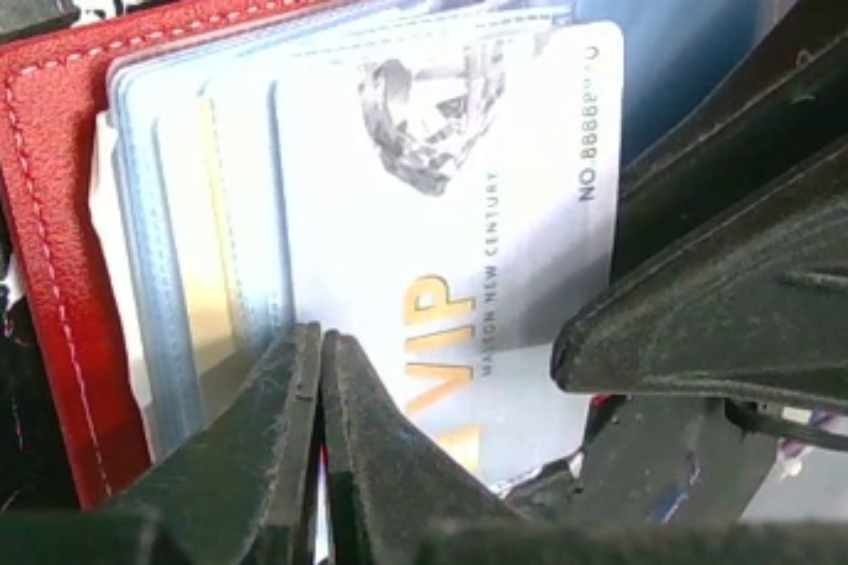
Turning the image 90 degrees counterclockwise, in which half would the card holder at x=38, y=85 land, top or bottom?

Bottom

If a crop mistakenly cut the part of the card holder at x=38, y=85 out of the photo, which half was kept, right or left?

Right

